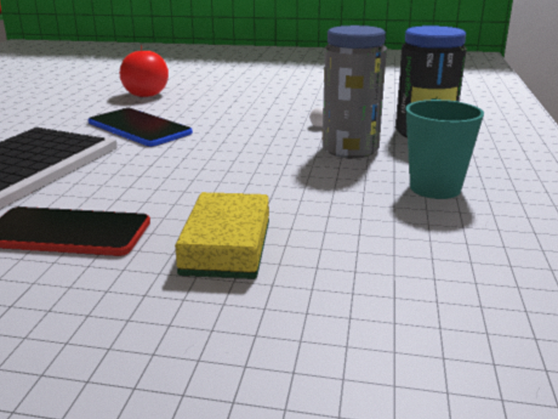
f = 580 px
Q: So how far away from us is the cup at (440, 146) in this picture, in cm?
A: 56
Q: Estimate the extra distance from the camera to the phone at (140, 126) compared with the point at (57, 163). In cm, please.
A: 13
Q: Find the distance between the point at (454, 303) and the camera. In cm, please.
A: 43
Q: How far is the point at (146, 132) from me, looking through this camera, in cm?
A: 75
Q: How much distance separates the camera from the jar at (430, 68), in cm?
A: 70
